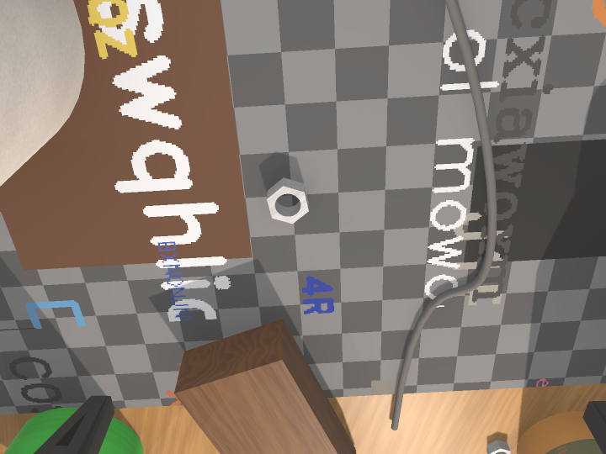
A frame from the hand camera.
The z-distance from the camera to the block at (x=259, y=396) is 20.4 centimetres.
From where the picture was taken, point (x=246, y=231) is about 19.2 centimetres away.
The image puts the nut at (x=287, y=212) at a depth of 18.4 centimetres.
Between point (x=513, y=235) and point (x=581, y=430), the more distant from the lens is point (x=581, y=430).
